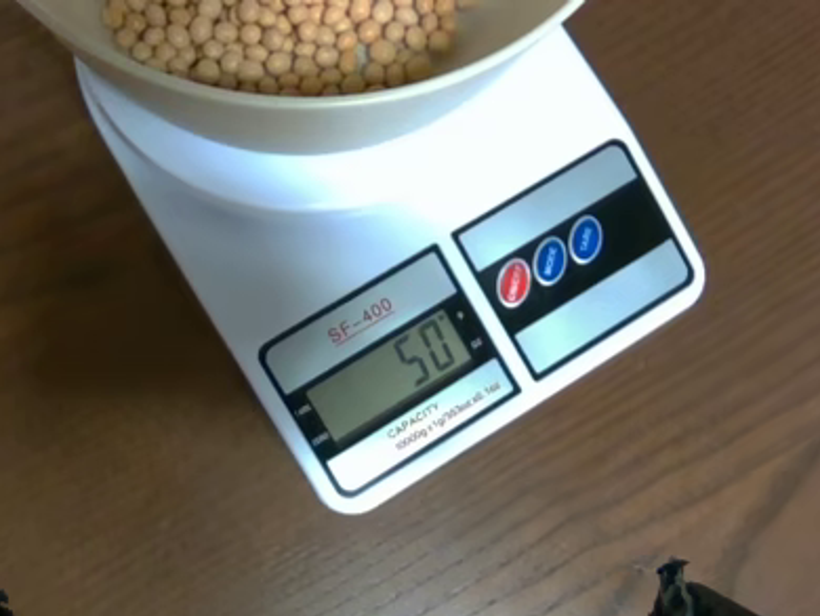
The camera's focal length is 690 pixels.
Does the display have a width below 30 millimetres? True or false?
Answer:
True.
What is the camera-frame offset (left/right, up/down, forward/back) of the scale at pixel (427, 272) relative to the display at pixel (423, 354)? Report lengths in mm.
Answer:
1 millimetre right, 26 millimetres up, 0 millimetres forward.
